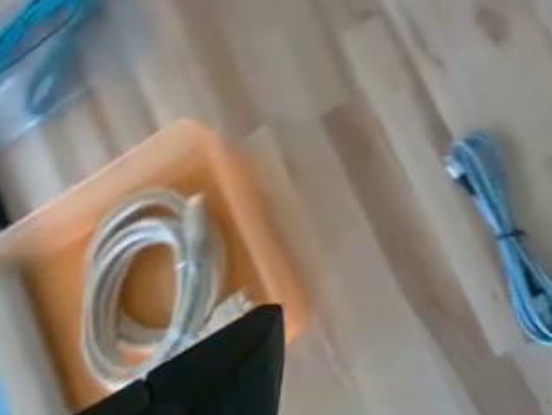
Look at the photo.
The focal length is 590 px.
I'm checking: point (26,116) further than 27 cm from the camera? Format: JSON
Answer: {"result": true}
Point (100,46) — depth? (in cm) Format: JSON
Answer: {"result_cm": 58.7}
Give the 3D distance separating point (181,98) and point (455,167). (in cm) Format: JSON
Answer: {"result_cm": 25.3}
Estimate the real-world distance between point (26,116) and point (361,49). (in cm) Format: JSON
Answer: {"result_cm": 33.6}
